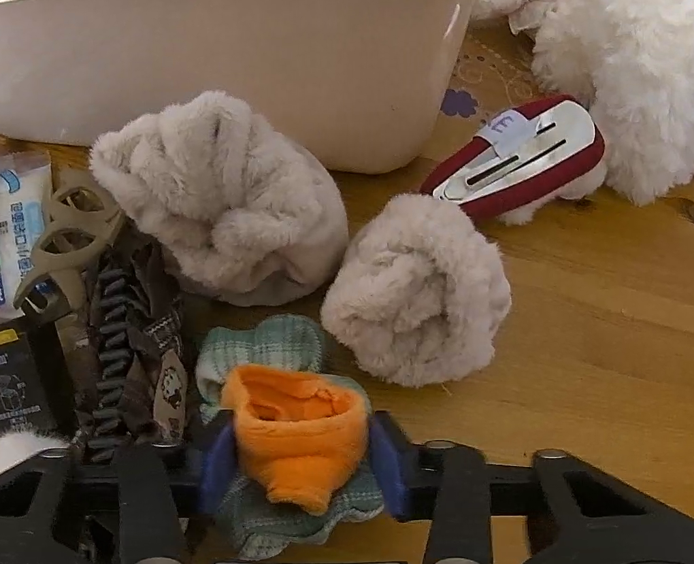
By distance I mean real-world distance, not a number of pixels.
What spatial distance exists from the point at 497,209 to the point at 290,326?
0.101 metres

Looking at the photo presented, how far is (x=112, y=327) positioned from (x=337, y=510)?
0.309ft

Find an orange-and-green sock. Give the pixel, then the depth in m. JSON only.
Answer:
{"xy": [298, 441], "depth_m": 0.111}

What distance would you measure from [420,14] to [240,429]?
0.129 metres

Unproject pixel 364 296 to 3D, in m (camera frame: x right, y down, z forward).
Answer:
(0.006, 0.005, 0.161)

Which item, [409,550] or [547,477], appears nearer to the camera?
[547,477]

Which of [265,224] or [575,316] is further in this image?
[575,316]

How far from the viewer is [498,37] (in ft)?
0.935

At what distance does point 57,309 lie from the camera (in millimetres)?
162

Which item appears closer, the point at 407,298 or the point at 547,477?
the point at 547,477

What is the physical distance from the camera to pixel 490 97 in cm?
25.5

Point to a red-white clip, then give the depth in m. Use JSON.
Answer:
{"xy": [519, 155], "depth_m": 0.208}

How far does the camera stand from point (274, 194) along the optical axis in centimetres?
16.0

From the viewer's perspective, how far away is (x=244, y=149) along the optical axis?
0.493 feet

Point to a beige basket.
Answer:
[192,32]

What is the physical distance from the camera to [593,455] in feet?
0.622

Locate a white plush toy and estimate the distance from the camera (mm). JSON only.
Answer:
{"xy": [655, 53], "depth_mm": 177}

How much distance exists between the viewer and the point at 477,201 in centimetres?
20.5

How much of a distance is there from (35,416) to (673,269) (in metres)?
0.294

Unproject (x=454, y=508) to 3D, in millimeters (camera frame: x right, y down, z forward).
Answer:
(17, 34, 71)

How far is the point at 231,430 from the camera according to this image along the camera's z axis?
112 millimetres
